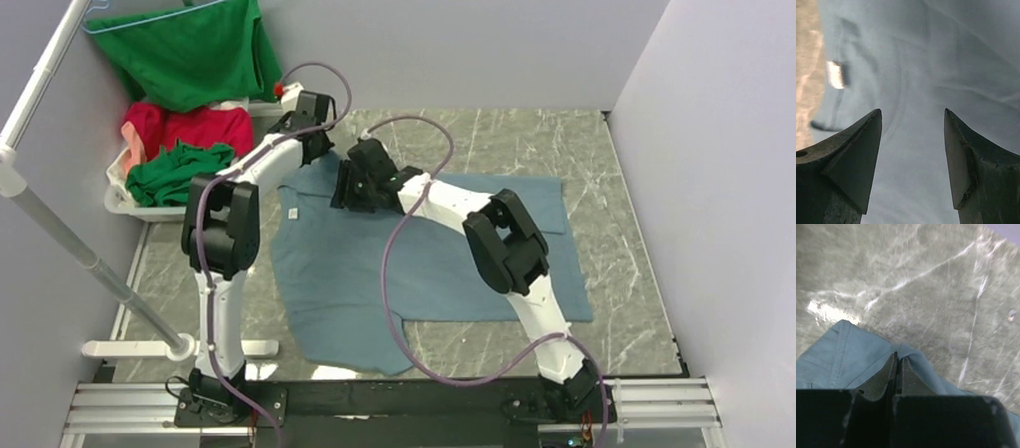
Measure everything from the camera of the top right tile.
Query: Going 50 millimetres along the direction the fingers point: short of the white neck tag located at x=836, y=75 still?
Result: Yes
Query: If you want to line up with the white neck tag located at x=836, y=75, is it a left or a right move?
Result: Left
